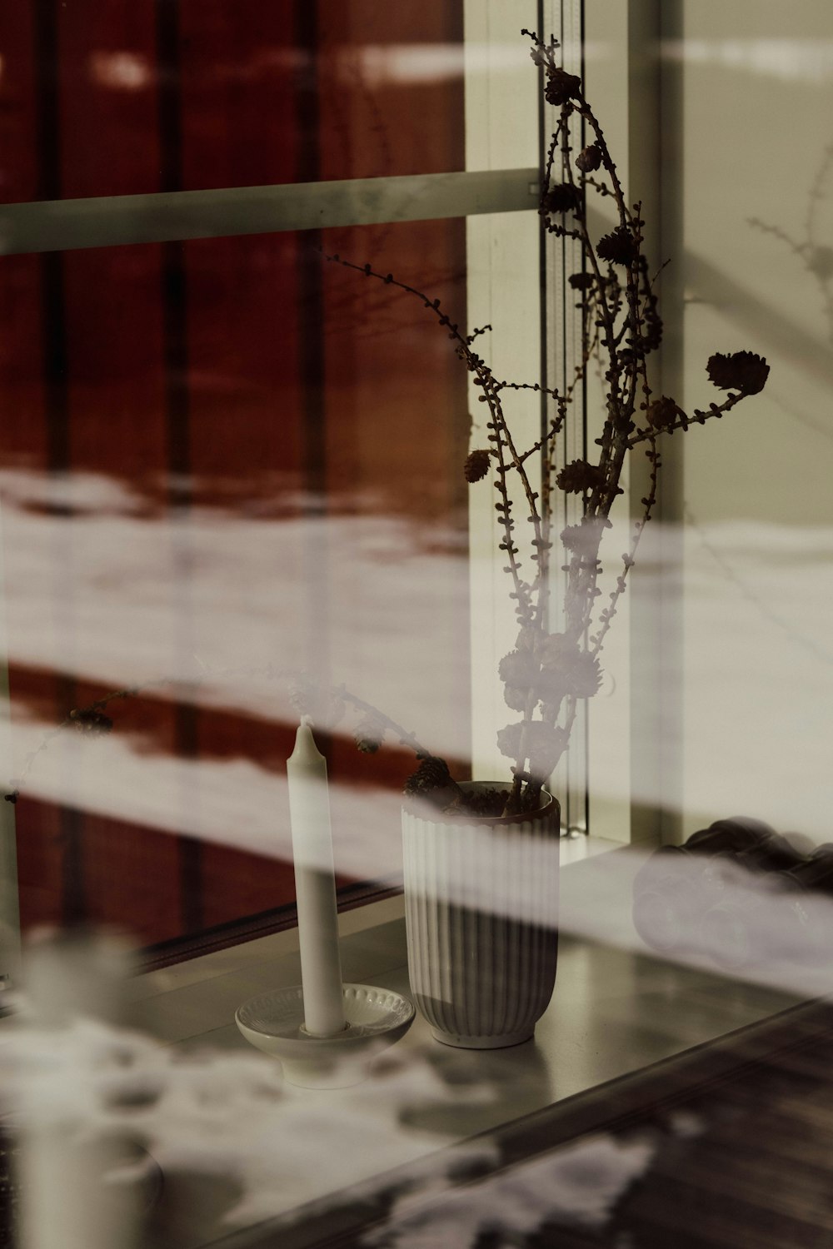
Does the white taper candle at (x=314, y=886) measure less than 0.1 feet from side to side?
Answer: Yes.
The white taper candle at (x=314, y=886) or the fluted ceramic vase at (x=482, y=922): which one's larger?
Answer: The white taper candle is the bigger object.
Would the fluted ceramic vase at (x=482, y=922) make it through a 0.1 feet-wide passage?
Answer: No.
